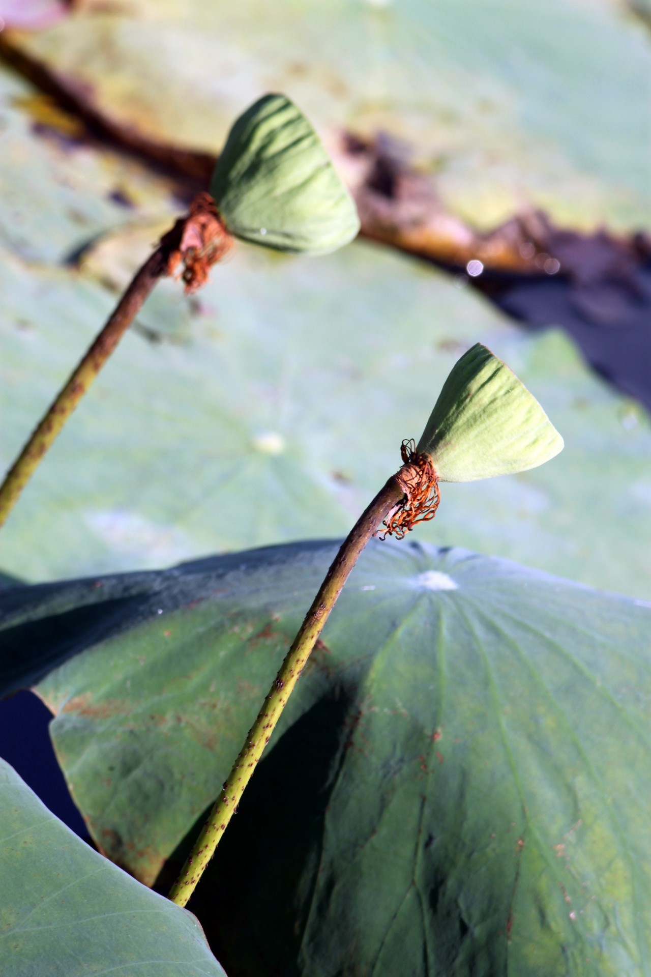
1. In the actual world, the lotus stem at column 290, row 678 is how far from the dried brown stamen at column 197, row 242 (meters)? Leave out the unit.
0.243
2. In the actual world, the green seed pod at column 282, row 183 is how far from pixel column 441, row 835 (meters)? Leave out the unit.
0.335
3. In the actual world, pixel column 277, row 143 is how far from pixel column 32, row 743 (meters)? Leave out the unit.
0.411
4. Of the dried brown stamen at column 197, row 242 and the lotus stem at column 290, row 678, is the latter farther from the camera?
Nope.
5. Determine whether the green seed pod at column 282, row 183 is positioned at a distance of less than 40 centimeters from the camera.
Nope.
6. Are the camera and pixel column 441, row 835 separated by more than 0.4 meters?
Yep.
